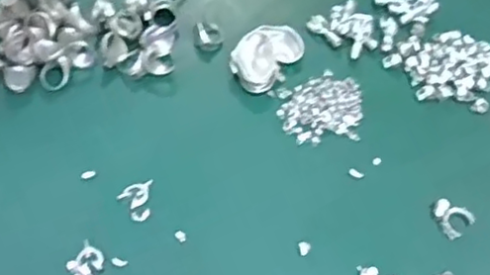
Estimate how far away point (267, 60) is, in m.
0.51
